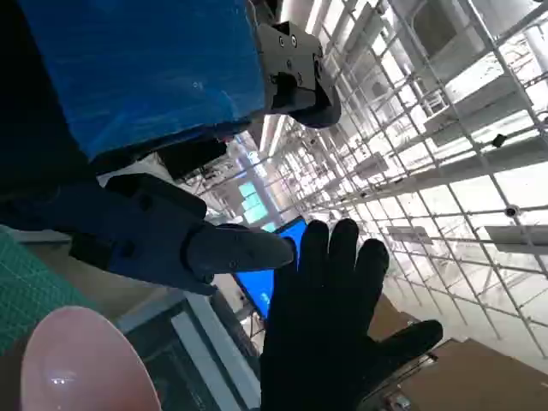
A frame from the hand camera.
**Question:** I'm trying to tell which is farther from the camera, the surface at (27, 284) or the surface at (312, 189).
**Answer:** surface at (312, 189)

**Question:** Between the surface at (59, 374) and the surface at (314, 205), what's closest to the camera?
**Answer:** surface at (59, 374)

**Question:** Please tell me the depth of the surface at (461, 37) as seen from the camera. Give it in cm.
**Answer:** 257.9

